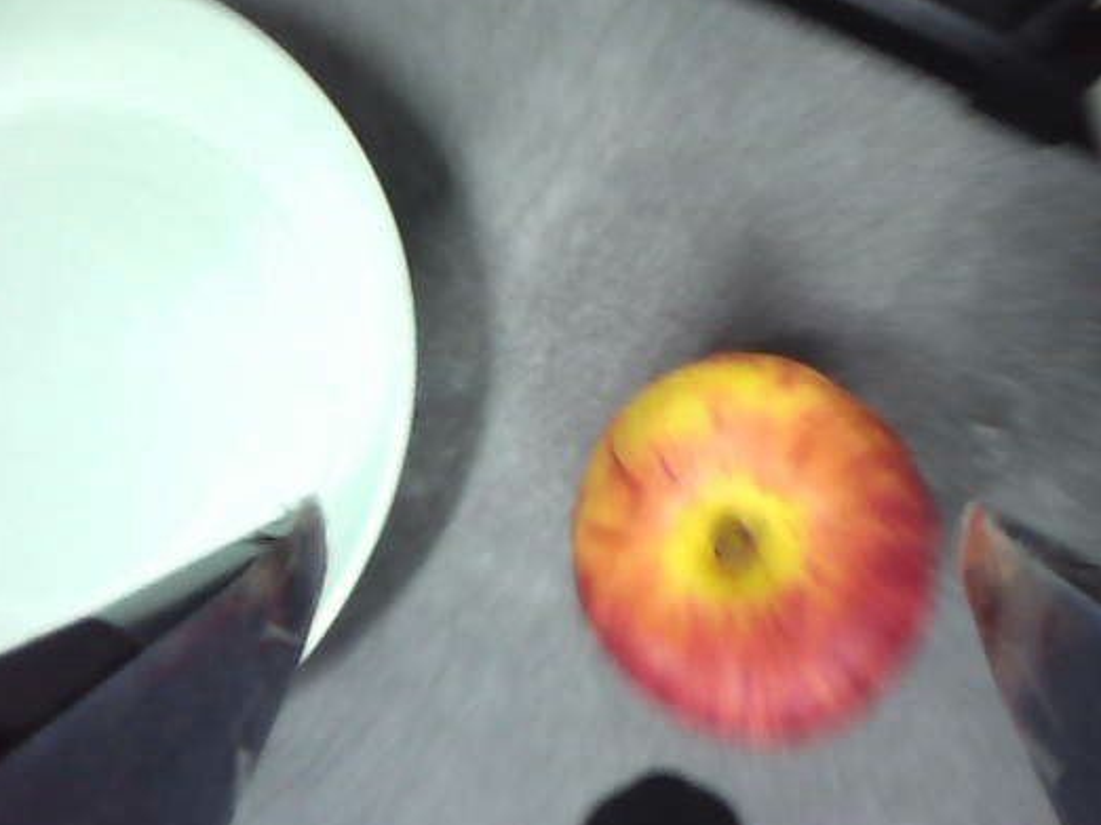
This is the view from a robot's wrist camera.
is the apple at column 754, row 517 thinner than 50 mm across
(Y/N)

N

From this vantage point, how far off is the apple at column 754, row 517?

16.6 cm from the camera.

